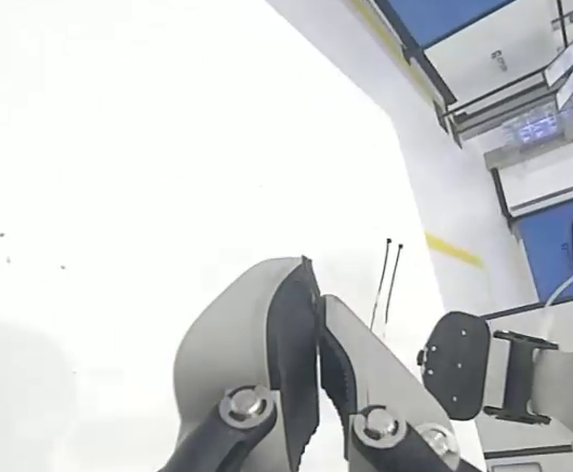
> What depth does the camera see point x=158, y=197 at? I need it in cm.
30.9
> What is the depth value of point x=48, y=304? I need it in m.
0.225
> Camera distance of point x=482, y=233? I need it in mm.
3620
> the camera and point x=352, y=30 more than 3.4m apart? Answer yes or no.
No
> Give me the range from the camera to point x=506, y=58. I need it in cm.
341.2
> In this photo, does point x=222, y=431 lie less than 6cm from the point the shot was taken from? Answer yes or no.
No
